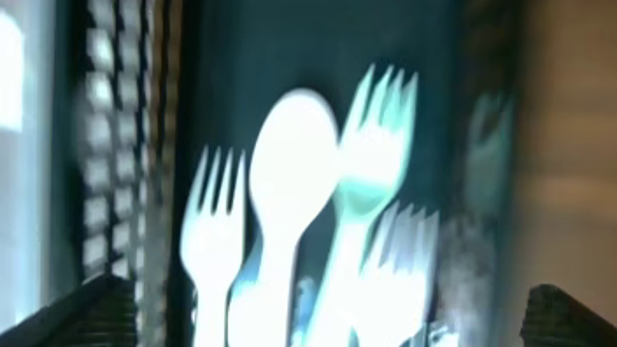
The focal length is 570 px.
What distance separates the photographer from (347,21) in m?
0.216

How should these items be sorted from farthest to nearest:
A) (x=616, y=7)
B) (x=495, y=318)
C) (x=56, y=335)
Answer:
(x=495, y=318) > (x=616, y=7) > (x=56, y=335)

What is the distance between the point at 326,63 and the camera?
8.65 inches

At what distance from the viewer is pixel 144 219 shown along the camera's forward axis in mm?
214

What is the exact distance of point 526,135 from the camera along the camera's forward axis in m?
0.216

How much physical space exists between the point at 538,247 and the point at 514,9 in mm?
93

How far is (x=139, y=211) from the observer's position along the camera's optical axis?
21.1 cm

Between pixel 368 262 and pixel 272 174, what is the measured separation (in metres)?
0.051

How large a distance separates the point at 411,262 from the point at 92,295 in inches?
6.00

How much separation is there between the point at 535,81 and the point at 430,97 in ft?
0.131

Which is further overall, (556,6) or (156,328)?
(156,328)

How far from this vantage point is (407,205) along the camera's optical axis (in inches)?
8.81

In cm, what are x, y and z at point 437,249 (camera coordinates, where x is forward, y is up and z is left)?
(22.7, -3.0, -5.1)

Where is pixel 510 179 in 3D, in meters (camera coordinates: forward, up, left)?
(0.220, -0.002, -0.079)

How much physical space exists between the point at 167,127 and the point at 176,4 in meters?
0.047

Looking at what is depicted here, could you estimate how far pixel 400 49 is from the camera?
21.4 cm

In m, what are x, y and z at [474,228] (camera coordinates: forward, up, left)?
(0.225, -0.021, -0.065)

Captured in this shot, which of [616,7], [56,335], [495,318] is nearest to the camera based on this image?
[56,335]

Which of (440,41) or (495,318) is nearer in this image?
(440,41)

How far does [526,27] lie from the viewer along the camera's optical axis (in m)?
0.207

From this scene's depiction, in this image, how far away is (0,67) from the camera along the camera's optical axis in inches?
9.63

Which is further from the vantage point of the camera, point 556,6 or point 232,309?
point 232,309

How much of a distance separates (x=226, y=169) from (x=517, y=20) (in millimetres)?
126
